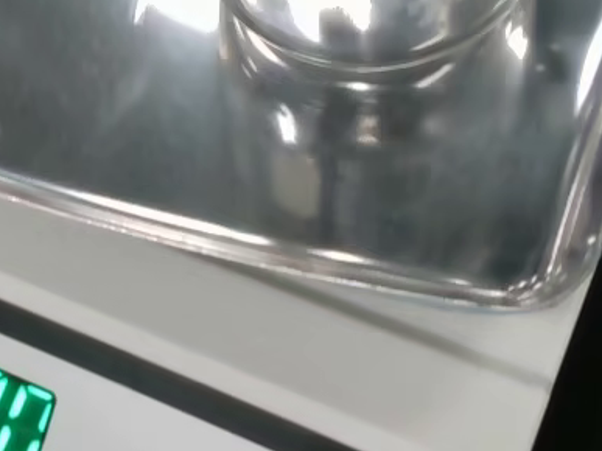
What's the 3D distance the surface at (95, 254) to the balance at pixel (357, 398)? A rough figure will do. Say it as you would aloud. Six centimetres.
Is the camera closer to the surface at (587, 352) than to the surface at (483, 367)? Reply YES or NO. NO.
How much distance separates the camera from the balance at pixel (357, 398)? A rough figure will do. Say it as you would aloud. Seventeen centimetres.
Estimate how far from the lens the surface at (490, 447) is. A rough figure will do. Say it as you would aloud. Sixteen centimetres.
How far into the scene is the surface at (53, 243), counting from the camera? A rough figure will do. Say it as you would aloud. Nineteen centimetres.
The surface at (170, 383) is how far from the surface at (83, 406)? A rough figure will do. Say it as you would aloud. Two centimetres.
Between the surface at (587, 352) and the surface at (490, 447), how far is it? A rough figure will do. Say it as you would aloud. Seven centimetres.
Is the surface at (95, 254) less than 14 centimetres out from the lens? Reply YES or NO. NO.
